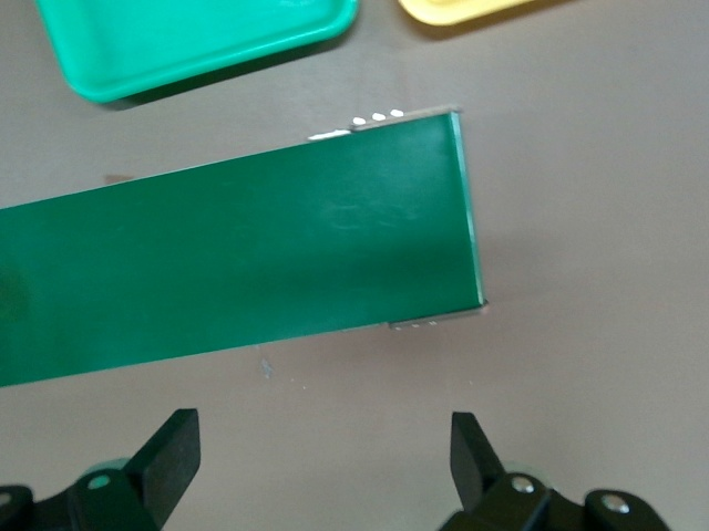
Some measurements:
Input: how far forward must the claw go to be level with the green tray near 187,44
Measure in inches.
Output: 9 in.
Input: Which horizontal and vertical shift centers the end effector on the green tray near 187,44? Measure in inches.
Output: 5 in to the left, 9 in up.
